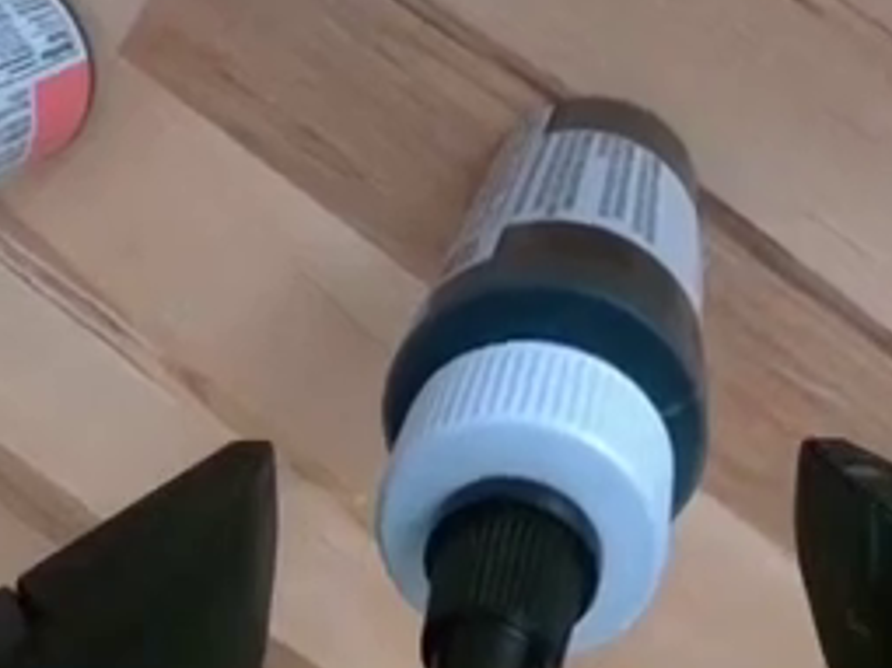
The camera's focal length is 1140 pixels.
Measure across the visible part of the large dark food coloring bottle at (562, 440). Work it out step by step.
Real size: about 3.2 cm
Edge pixels: (391, 429), (701, 449)
Apparent size = sqrt((701 - 391)^2 + (449 - 429)^2) = 311 px
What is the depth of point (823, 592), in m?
0.099
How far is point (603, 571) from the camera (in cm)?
10.4
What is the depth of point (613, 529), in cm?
10.3
